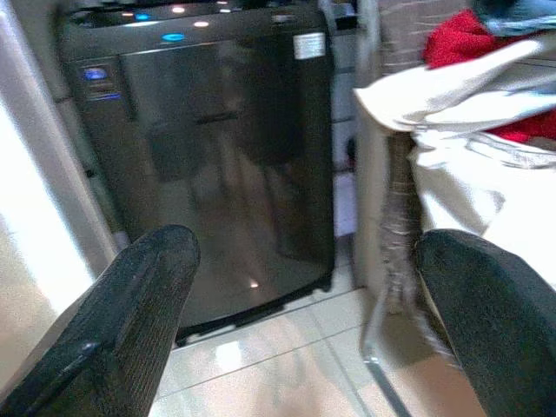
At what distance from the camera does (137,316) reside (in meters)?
0.064

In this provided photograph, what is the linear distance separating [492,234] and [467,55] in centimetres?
24.5

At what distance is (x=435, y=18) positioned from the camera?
1.771 ft

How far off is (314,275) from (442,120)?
2.330ft

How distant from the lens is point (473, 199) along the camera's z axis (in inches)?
17.85

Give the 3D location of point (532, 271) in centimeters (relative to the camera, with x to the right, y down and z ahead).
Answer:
(5.0, 1.3, 7.0)

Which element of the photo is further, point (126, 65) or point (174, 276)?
point (126, 65)

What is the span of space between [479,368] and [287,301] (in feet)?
3.328

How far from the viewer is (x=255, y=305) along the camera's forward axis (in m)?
1.038

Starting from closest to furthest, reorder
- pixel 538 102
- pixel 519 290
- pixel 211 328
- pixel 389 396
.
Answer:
pixel 519 290
pixel 538 102
pixel 389 396
pixel 211 328

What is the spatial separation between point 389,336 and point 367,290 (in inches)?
6.51

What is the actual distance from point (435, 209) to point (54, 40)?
661 millimetres

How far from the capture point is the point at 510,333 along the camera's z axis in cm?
6.6

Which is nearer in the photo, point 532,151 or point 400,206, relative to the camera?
point 532,151

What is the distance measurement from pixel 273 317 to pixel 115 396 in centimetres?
99.7

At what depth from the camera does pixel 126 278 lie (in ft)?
0.224

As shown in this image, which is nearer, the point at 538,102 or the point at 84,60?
the point at 538,102

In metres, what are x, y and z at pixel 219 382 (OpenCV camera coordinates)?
(-0.156, 0.441, 0.889)

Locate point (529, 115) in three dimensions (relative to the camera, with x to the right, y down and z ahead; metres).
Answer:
(0.275, -0.103, 0.390)

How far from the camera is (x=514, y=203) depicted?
1.319 ft

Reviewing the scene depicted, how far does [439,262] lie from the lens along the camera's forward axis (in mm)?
91

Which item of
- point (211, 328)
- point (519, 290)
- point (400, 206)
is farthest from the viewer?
point (211, 328)

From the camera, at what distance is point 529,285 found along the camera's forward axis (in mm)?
65
